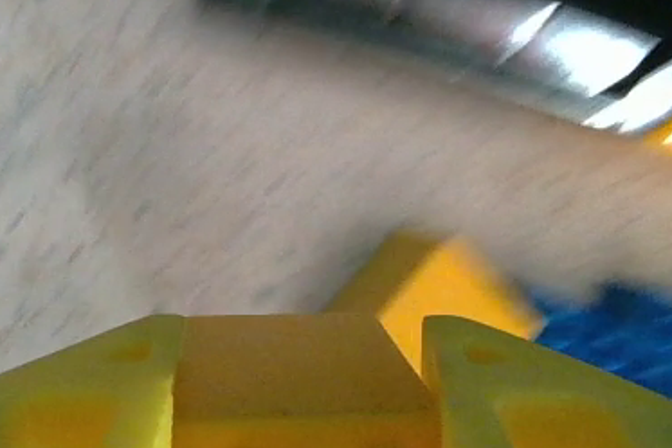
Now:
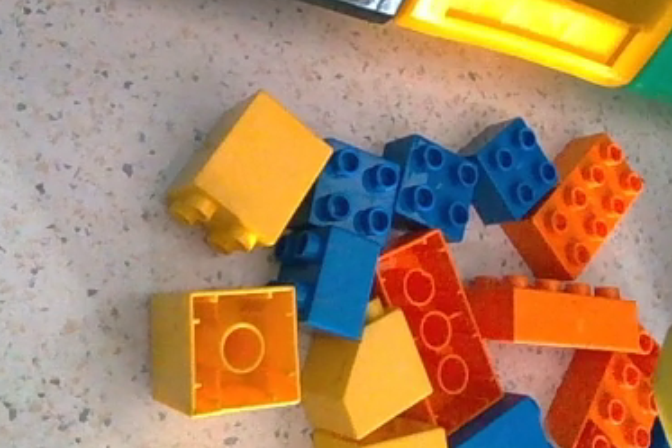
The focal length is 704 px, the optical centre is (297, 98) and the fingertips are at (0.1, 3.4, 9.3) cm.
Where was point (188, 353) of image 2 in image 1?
out of view
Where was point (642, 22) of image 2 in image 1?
out of view
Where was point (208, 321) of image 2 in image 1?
out of view
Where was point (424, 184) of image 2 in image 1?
[663, 365]
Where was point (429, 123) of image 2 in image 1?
[668, 251]
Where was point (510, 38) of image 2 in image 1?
out of view
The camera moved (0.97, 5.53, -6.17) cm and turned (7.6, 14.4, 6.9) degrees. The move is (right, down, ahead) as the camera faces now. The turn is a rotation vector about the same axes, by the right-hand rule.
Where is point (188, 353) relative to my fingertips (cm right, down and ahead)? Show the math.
In image 1: out of view, so can't triangulate
Depth ≈ 18.4 cm
Right of the camera = (x - centre x) × depth / focal length = (188 - 297) × 18.4 / 704 = -2.8 cm
Down from the camera = (y - centre y) × depth / focal length = (353 - 98) × 18.4 / 704 = 6.7 cm
From the fingertips = (right, down, depth) - fingertips = (-2.8, 6.7, 18.4) - (0.1, 3.4, 9.3) = (-2.9, 3.3, 9.1) cm
Between the fingers? no
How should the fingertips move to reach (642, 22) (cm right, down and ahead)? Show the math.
In image 1: out of view, so can't triangulate
Depth ≈ 29.0 cm
Right of the camera = (x - centre x) × depth / focal length = (642 - 297) × 29.0 / 704 = 14.2 cm
Down from the camera = (y - centre y) × depth / focal length = (22 - 98) × 29.0 / 704 = -3.1 cm
From the fingertips = (right, down, depth) - fingertips = (14.2, -3.1, 29.0) - (0.1, 3.4, 9.3) = (14.1, -6.5, 19.7) cm
Between the fingers? no
